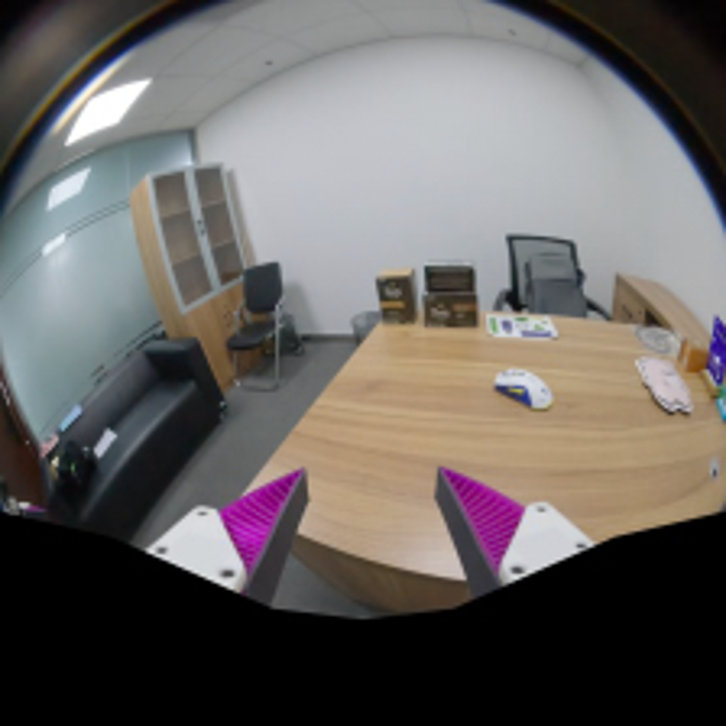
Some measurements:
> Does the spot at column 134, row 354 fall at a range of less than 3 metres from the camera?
yep
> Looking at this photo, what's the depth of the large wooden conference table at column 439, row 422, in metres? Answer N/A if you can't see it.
roughly 0.46 metres
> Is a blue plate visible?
nope
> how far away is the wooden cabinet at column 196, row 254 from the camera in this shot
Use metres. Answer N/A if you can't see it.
roughly 1.74 metres
